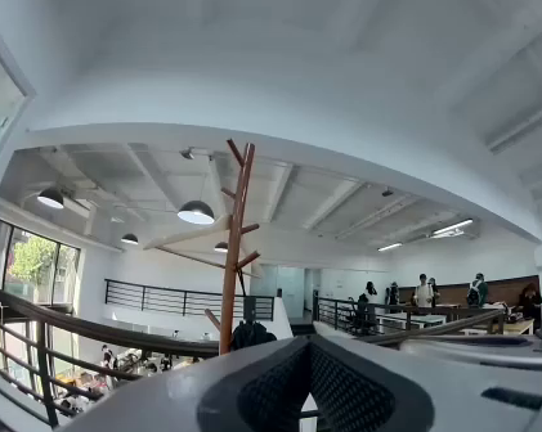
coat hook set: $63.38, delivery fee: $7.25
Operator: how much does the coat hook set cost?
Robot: the coat hook set costs $63.38.
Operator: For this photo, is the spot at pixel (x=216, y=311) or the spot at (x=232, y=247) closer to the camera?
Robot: the spot at (x=232, y=247)
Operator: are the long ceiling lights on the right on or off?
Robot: on
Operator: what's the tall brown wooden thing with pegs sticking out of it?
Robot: a coat rack
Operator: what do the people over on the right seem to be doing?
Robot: they seem to be standing around near some tables on the upper level.
